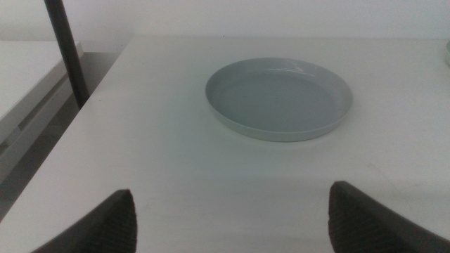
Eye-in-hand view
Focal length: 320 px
Question: how far forward along the gripper's pointing direction is the grey-blue bowl at [278, 98] relative to the finger tips
Answer: 0.306m

Question: Should you shift left or right to be lined up with the grey-blue bowl at [278, 98]?
Answer: right

